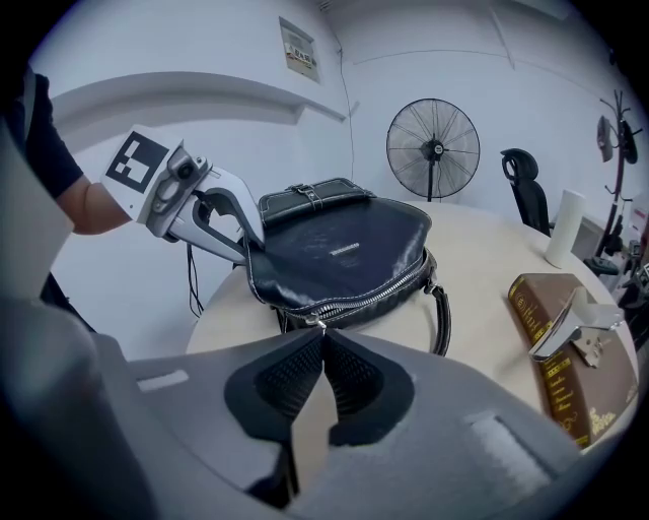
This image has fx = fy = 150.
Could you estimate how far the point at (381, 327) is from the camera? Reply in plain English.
From the viewpoint of this photo, the point at (381, 327) is 16.7 cm away.

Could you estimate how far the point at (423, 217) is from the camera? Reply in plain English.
From the viewpoint of this photo, the point at (423, 217) is 17.6 cm away.

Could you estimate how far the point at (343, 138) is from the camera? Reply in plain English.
From the viewpoint of this photo, the point at (343, 138) is 133.0 cm away.

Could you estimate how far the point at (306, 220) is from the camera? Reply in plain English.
From the viewpoint of this photo, the point at (306, 220) is 22.7 cm away.

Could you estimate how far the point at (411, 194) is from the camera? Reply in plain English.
From the viewpoint of this photo, the point at (411, 194) is 130.7 cm away.

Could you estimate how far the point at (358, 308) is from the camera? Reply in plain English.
From the viewpoint of this photo, the point at (358, 308) is 13.1 cm away.

